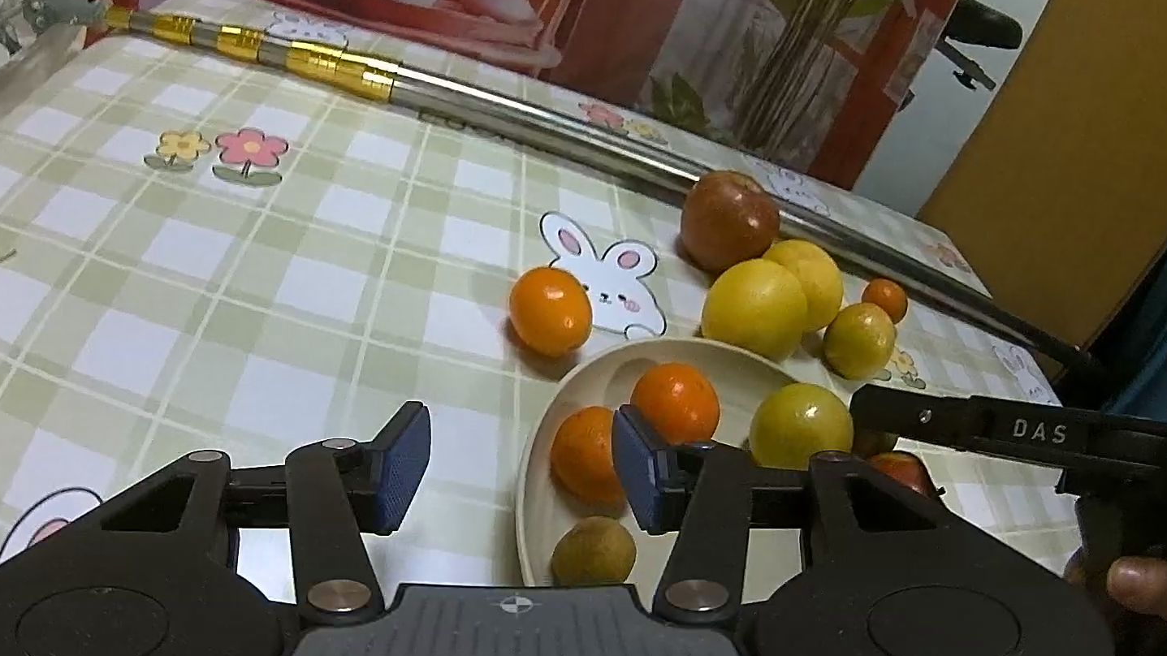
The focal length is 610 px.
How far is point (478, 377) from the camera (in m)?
0.246
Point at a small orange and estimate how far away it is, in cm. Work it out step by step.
Position in the image: (549, 301)
Endpoints: (531, 270), (569, 351)
Apparent size = sqrt((569 - 531)^2 + (351 - 270)^2) = 89 px
Real size ≈ 3.8 cm
Depth = focal length * real size / apparent size = 610 * 3.8 / 89 = 26.0 cm
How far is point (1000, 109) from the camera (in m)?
0.564
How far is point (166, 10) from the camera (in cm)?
41.2
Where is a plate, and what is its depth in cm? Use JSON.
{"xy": [742, 378], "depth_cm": 26.9}
